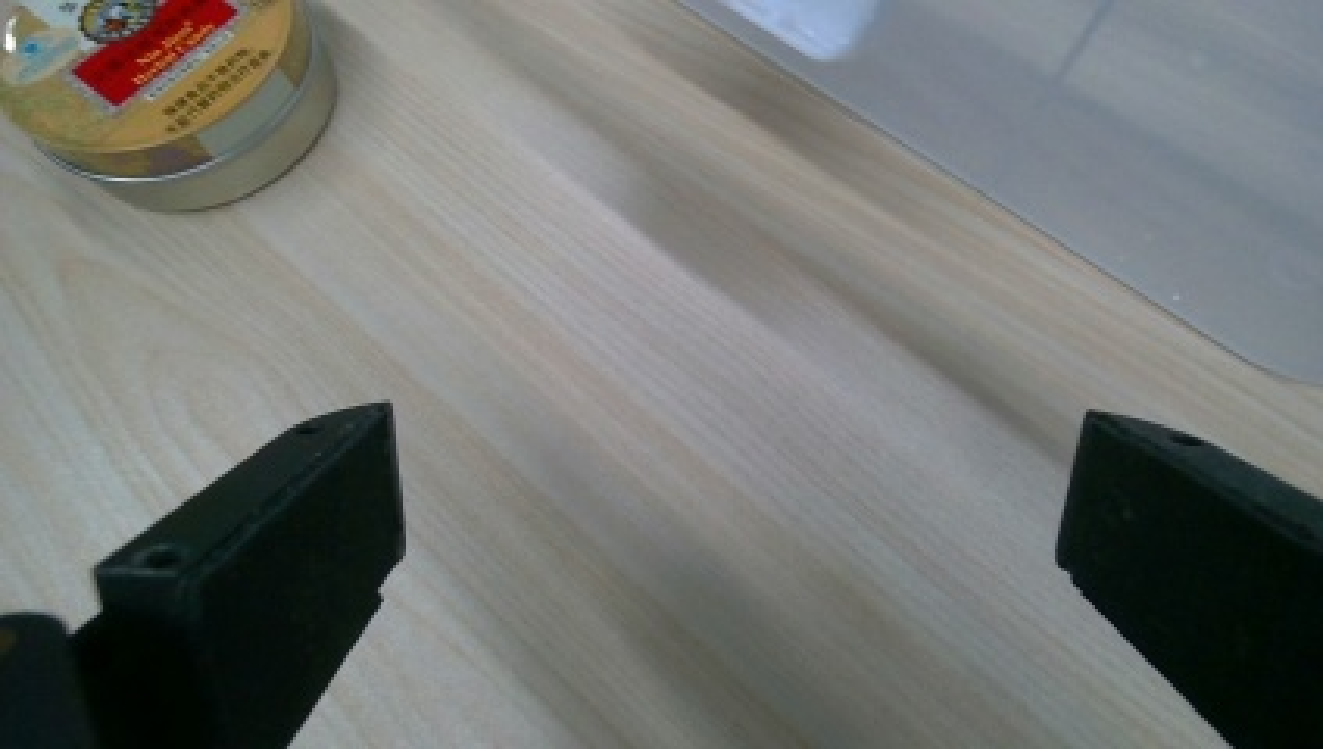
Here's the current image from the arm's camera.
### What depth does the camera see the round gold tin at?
6.0 in.

